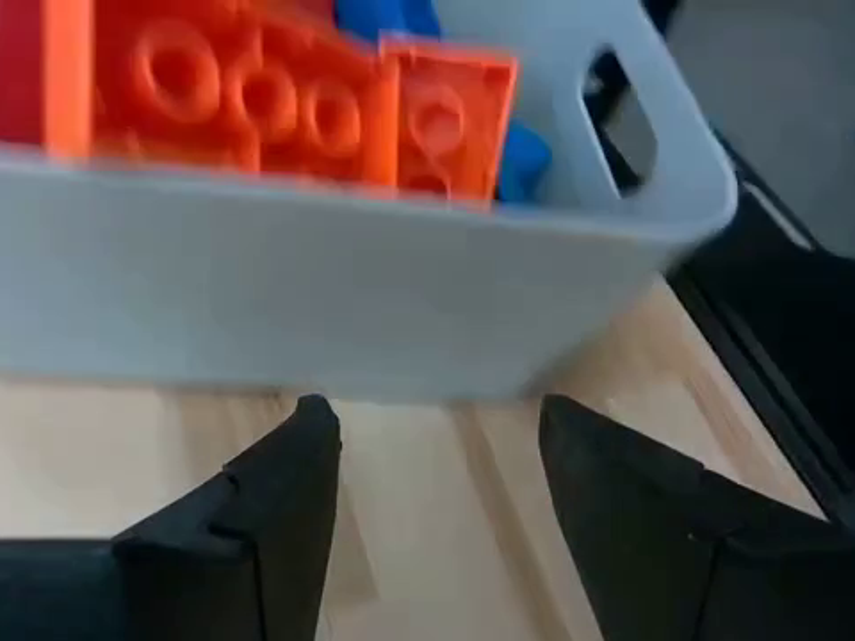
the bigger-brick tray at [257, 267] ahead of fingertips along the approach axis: 0.010 m.
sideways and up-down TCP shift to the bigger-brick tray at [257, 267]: Left 0.035 m, up 0.028 m.
